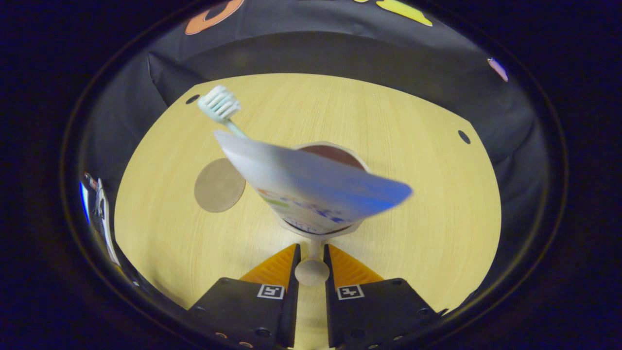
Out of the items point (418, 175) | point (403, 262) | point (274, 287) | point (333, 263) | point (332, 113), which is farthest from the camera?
point (332, 113)

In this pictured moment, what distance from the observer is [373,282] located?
68 mm

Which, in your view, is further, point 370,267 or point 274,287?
point 370,267

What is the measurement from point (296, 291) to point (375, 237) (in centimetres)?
12.9

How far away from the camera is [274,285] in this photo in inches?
2.82

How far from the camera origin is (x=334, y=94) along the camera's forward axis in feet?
0.892

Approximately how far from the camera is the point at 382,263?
0.502 feet

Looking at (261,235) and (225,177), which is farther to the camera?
(225,177)

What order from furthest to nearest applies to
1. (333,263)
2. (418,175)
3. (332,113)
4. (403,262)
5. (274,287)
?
(332,113) → (418,175) → (403,262) → (333,263) → (274,287)

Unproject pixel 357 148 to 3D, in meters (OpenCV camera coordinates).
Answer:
(0.064, -0.051, 0.217)

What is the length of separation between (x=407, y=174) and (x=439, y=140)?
0.150 metres

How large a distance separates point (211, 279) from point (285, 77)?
1.581ft

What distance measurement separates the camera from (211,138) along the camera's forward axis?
222mm

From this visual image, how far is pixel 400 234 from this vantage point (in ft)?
0.550

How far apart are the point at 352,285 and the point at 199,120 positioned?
15.09 inches

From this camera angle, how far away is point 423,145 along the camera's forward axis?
0.225 meters

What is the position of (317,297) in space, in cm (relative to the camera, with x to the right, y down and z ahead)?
(0.4, 16.2, 13.6)

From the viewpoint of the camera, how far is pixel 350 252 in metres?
0.161

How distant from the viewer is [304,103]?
0.257 meters

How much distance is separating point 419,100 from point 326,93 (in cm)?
25.7

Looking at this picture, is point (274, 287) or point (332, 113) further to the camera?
point (332, 113)

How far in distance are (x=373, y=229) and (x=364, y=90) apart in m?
0.321

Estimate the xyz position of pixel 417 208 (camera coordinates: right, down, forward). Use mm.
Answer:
(147, 47, 180)
